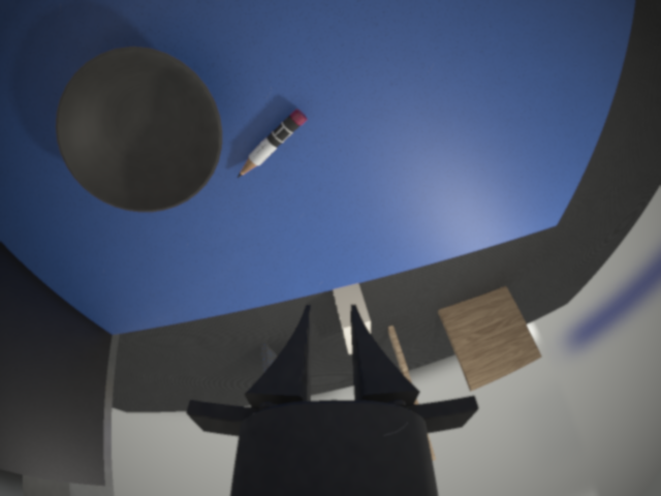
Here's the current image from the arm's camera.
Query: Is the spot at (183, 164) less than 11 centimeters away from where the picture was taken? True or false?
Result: False
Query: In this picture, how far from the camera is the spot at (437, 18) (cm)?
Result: I'd say 21.1 centimeters.
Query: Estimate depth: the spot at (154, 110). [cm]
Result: Around 22.6 centimeters.
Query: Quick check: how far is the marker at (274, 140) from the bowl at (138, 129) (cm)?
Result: The distance is about 14.6 centimeters.
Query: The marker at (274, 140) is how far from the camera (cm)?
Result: Roughly 27.6 centimeters.
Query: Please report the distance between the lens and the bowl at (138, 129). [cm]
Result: Around 23.5 centimeters.
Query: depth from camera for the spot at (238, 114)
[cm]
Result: Looks like 26.0 centimeters.
